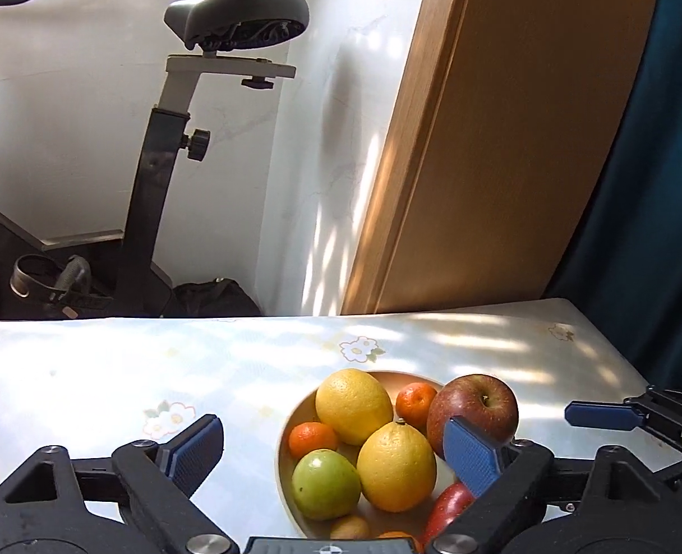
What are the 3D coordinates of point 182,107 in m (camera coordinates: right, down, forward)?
(-0.243, -0.270, 0.586)

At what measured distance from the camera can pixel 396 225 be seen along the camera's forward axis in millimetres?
457

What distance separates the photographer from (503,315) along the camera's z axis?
1.772 ft

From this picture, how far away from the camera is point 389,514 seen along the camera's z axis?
0.867 feet

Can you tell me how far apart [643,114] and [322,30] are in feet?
1.74

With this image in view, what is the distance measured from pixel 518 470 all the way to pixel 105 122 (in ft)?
3.18

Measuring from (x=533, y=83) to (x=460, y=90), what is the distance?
9.8cm

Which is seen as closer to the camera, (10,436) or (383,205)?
(10,436)

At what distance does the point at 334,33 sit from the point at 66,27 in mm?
566

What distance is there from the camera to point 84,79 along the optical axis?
701mm

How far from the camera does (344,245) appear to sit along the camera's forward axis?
1.953 feet

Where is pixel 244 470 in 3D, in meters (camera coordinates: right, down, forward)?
(-0.072, 0.142, 0.281)

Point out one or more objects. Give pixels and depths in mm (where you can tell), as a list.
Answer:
- large red apple (473, 409)
- small mandarin (312, 439): 278 mm
- green fruit (326, 484): 242 mm

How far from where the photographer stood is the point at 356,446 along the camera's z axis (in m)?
0.30

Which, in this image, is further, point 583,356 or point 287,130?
point 287,130

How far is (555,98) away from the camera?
41.2cm

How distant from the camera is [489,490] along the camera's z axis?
73 mm
